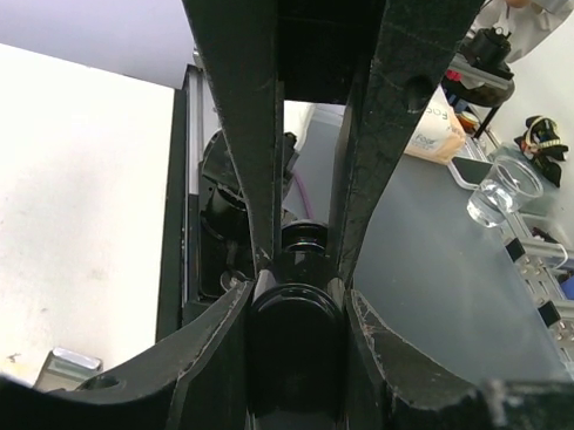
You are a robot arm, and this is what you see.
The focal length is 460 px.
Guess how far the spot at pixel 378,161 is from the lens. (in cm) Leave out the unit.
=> 12.6
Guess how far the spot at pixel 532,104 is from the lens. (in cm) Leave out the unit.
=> 248.3
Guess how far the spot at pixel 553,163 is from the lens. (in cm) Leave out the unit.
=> 229.0
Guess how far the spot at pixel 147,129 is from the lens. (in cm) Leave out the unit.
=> 59.8
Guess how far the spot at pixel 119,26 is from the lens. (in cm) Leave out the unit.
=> 65.2
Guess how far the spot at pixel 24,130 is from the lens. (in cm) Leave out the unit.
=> 52.4
